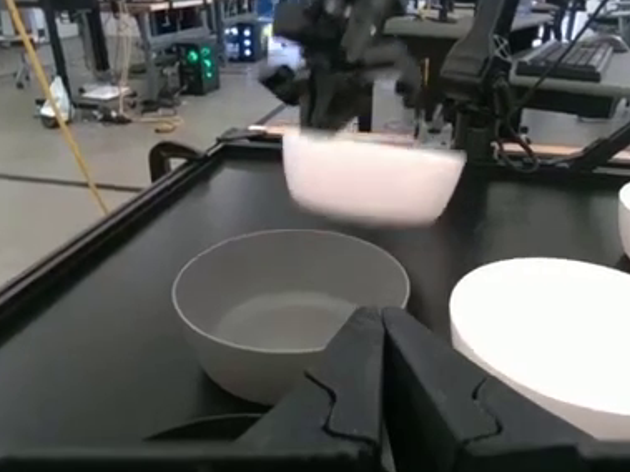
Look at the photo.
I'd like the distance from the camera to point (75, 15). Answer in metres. 4.912 metres
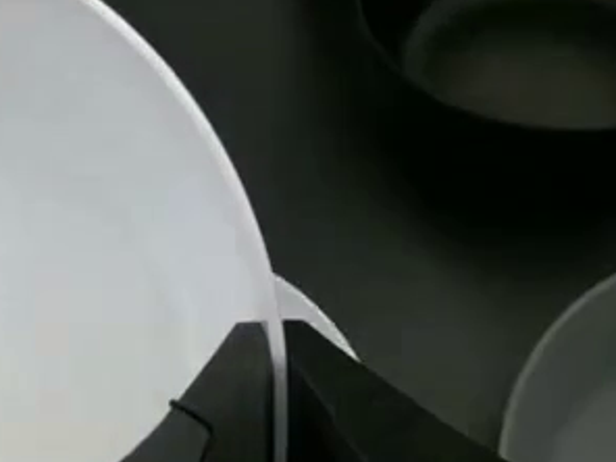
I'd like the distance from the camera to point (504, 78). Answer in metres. 0.328 metres
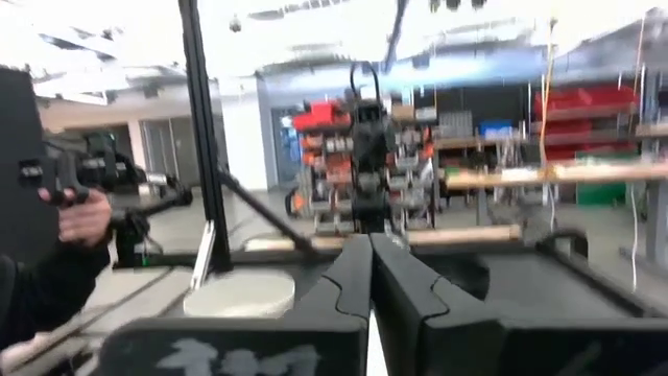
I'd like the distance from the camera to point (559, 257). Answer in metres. 0.642 metres
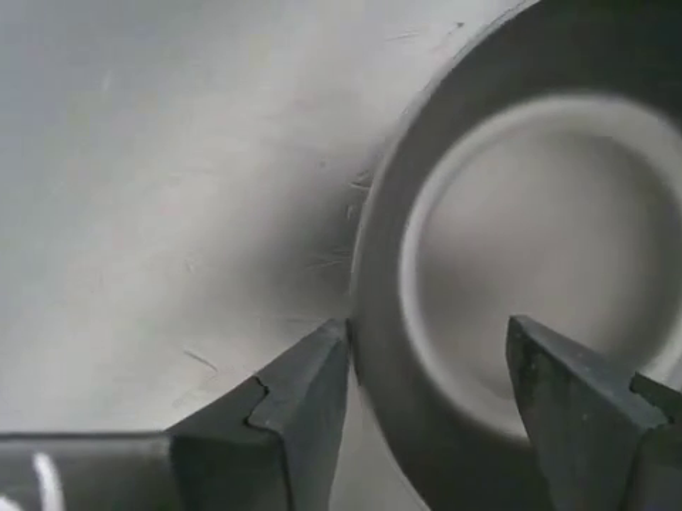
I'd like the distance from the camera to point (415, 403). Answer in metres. 0.144 metres
